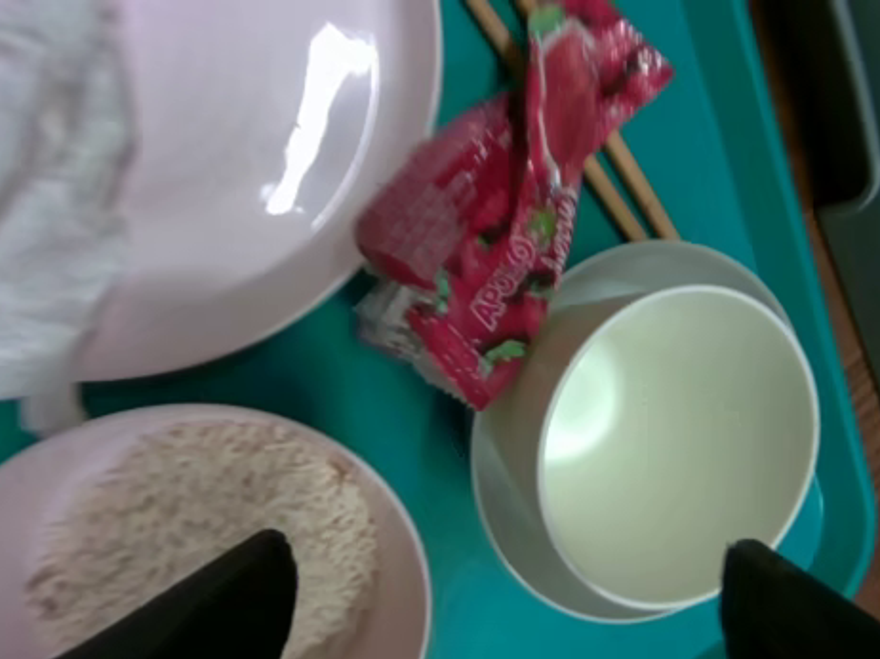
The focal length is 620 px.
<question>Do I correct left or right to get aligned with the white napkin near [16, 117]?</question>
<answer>Left, I think.</answer>
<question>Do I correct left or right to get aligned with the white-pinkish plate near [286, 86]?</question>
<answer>Left, I think.</answer>
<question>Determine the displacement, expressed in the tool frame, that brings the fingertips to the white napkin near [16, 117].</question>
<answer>Move the gripper 11.4cm left, 5.7cm up and 7.9cm forward.</answer>
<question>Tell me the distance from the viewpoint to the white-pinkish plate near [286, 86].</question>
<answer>About 18.2cm.</answer>
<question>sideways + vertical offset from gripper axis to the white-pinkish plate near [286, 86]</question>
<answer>Move 6.6cm left and 6.1cm up.</answer>
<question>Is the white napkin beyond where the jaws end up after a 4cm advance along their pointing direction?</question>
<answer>Yes</answer>
